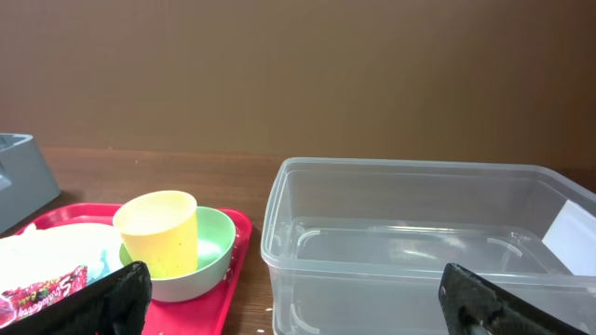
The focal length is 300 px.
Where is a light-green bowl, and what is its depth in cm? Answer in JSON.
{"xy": [179, 288], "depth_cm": 28.2}
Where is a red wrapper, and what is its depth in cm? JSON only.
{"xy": [23, 301], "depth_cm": 27.2}
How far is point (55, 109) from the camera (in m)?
0.650
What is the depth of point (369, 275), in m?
0.212
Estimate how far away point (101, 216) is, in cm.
43.8
